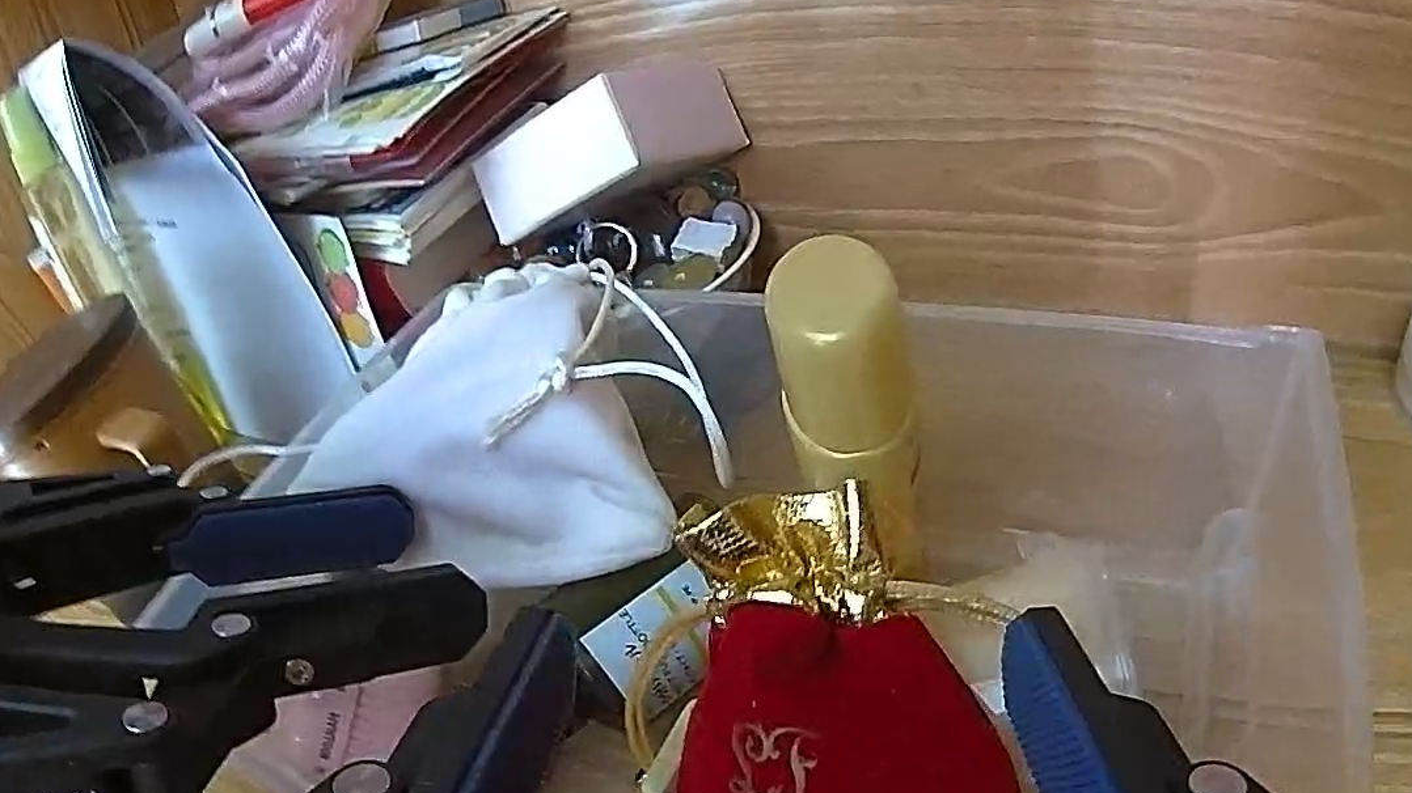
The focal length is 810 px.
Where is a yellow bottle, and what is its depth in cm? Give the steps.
Location: (836, 325)
Endpoints: (784, 420), (915, 398)
Size in the image = sqrt((915 - 784)^2 + (420 - 398)^2) = 133 px
True size: about 2.4 cm
Depth = focal length * true size / size in the image = 810 * 2.4 / 133 = 14.6 cm
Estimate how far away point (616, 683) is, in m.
0.169
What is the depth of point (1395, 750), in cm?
14.7
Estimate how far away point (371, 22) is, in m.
0.250
